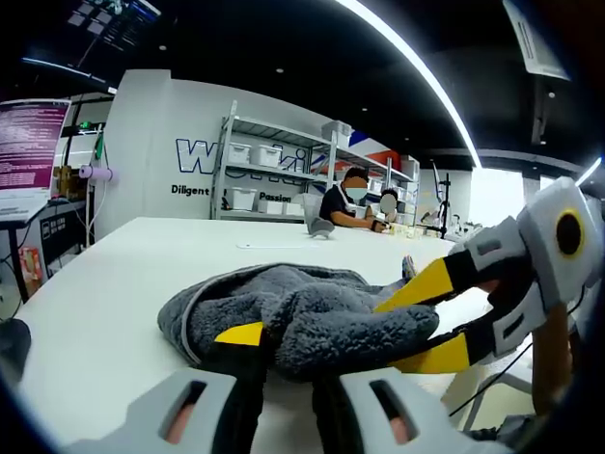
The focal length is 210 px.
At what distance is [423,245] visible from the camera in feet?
3.513

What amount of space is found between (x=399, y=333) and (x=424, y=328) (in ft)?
0.039

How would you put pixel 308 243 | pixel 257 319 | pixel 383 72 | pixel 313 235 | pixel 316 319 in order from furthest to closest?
pixel 383 72, pixel 313 235, pixel 308 243, pixel 257 319, pixel 316 319

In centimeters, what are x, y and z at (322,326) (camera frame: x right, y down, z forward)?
(0.9, 4.2, 7.9)

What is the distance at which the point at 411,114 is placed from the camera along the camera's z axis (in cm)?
288.8

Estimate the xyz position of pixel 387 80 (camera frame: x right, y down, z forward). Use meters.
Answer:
(1.219, -2.061, 2.125)

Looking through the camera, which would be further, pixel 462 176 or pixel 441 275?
pixel 462 176

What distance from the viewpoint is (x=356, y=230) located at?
1.389 m

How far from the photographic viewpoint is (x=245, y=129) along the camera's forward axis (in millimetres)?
2385

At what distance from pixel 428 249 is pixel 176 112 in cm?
306.7

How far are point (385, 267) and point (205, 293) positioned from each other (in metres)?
0.519

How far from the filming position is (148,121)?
176.6 cm

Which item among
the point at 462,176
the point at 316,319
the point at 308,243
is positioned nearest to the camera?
the point at 316,319

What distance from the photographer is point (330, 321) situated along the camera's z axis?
8.1 cm

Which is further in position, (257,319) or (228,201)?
(228,201)

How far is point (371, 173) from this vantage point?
4.215 meters

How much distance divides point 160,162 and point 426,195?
232.57 inches

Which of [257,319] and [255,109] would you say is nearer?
[257,319]

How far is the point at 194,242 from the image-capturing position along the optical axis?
56.1cm

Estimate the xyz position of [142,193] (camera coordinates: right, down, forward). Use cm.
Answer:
(-200.7, -43.6, 194.8)

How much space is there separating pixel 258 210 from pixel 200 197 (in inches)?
32.53

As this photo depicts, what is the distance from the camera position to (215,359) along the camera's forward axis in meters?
0.067

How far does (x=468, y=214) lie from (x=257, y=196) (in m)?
5.034
